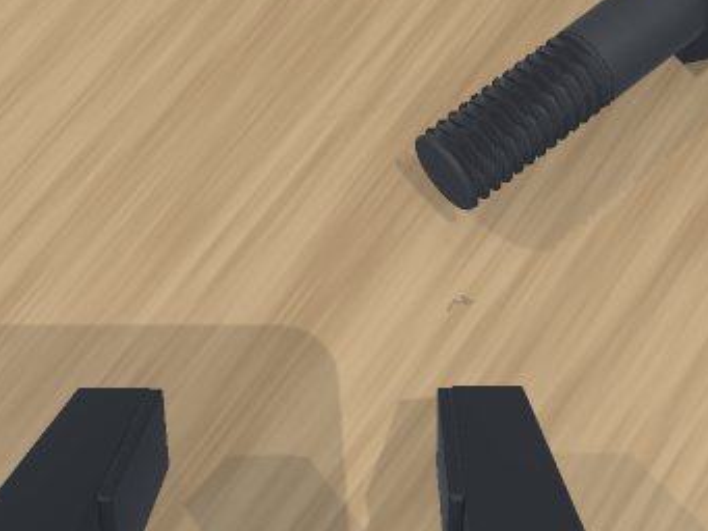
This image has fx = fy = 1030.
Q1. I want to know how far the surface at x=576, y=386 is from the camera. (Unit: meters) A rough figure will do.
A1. 0.13 m

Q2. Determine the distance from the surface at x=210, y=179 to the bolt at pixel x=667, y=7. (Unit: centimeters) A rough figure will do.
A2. 6 cm

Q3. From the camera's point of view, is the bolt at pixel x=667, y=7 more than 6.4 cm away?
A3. yes

